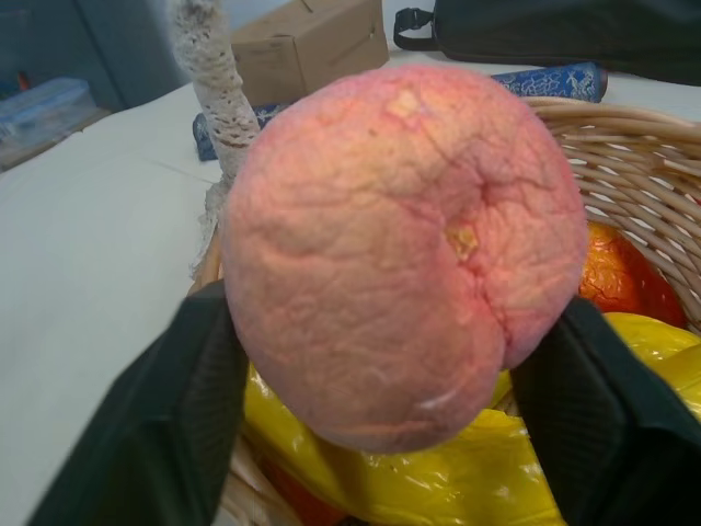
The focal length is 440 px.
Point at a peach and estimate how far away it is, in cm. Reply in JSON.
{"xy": [405, 225], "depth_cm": 6.0}
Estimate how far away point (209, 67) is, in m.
0.132
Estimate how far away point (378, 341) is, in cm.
6.1
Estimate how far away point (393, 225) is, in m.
0.059
